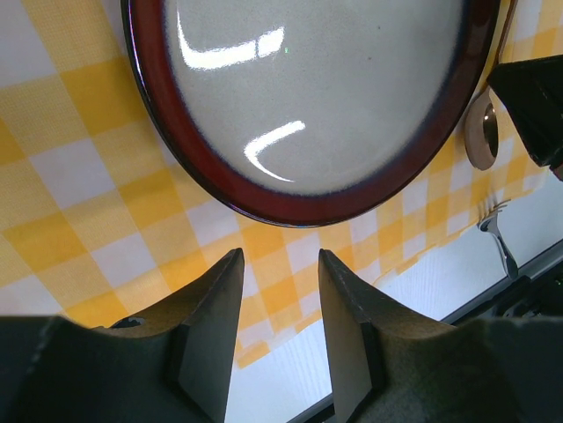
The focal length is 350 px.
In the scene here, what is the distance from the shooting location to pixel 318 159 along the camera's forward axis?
0.654 ft

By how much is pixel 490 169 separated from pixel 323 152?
0.602 feet

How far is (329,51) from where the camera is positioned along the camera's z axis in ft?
0.568

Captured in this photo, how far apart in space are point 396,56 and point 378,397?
0.606 feet

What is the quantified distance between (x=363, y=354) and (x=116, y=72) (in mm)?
142

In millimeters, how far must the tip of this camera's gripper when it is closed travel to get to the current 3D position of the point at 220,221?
59

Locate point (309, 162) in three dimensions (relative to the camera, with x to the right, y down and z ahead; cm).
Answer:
(1.4, -3.1, 19.8)

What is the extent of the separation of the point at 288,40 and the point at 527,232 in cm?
37.3

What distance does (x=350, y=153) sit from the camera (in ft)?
0.682

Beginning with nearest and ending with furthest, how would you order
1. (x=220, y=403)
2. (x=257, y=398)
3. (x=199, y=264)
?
(x=220, y=403)
(x=199, y=264)
(x=257, y=398)

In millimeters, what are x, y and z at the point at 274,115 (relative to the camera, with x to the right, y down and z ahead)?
(-5, -52, 175)

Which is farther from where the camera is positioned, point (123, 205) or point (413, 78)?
point (413, 78)

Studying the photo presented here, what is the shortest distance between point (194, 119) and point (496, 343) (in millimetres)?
151

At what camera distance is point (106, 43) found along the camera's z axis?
13.6 centimetres

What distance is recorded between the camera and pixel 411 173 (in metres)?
0.223

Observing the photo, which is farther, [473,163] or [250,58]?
[473,163]

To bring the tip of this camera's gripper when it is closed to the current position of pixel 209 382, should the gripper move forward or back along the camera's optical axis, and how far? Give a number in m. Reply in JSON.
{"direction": "back", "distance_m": 0.063}

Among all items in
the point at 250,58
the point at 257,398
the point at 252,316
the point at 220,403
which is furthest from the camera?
the point at 257,398

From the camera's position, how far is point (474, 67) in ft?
0.682

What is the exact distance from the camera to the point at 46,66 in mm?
130

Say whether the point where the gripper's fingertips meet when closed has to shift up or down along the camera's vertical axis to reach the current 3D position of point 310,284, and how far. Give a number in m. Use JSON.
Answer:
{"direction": "down", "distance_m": 0.032}

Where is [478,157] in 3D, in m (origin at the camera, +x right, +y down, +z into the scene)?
(0.147, -0.045, 0.260)

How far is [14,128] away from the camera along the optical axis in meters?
0.134

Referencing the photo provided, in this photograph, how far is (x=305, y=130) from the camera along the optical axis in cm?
18.7

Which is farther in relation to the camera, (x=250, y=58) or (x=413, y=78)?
(x=413, y=78)

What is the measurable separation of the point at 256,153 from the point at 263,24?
0.060 metres

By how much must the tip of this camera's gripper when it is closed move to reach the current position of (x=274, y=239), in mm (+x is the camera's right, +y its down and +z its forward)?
(-4, -3, 70)
